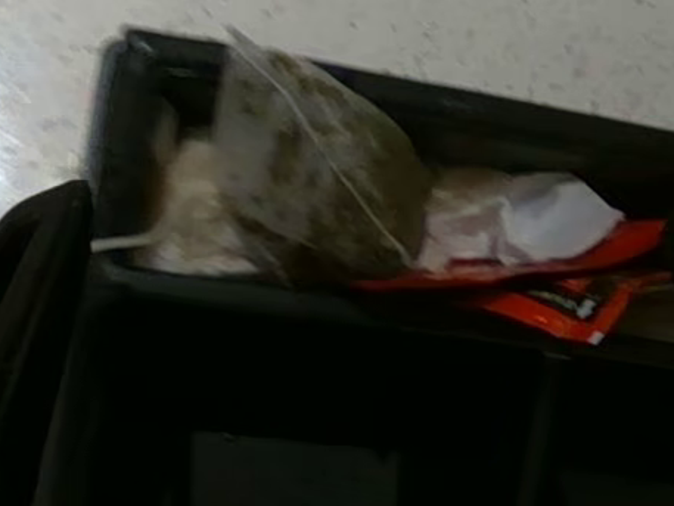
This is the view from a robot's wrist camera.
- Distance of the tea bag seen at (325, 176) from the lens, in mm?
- From where the picture was taken, the tea bag seen at (325, 176) is about 141 millimetres away.
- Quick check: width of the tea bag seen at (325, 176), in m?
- In reality, the tea bag seen at (325, 176) is 0.035 metres wide.
